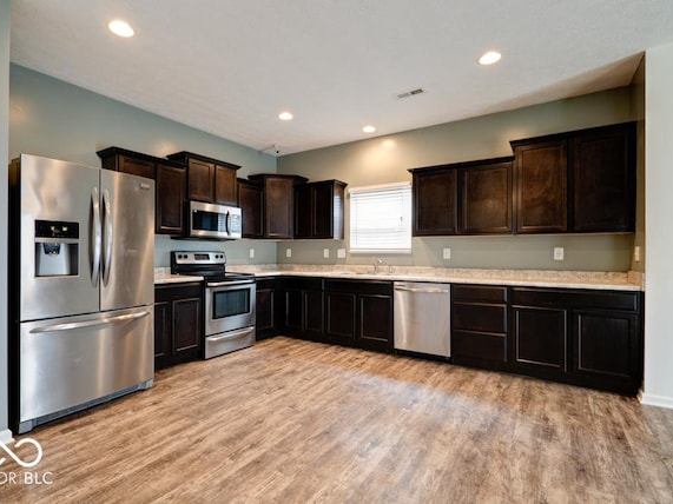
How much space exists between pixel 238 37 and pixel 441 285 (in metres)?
2.99

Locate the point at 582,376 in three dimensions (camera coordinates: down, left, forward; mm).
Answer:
(1099, -2170, 3272)

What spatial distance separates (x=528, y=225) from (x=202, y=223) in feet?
11.8

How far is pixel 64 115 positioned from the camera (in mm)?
3325

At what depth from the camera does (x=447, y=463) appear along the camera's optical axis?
2.07 meters

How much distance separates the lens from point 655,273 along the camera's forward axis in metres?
2.94

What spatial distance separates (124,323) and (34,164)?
1.30 metres

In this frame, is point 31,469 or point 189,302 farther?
point 189,302

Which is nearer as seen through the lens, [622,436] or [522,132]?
[622,436]

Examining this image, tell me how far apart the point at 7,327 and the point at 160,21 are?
230cm

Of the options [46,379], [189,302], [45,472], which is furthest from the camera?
[189,302]

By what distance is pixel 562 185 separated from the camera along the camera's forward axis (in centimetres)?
357

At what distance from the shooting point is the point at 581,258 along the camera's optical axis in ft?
12.4

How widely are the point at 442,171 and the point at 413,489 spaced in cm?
333

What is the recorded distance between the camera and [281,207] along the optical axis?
17.5 feet

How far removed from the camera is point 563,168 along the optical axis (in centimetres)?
356

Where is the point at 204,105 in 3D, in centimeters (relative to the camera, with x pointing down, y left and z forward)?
(-162, 146, 390)

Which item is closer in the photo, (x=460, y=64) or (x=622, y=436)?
(x=622, y=436)

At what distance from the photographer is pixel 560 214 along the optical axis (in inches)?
142

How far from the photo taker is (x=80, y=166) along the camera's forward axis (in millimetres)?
2559

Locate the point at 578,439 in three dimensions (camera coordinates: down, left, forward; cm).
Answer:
(120, -154, 236)

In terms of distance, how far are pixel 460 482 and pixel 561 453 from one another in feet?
2.45

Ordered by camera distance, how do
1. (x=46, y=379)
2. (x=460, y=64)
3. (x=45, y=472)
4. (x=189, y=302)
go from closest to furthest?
(x=45, y=472)
(x=46, y=379)
(x=460, y=64)
(x=189, y=302)
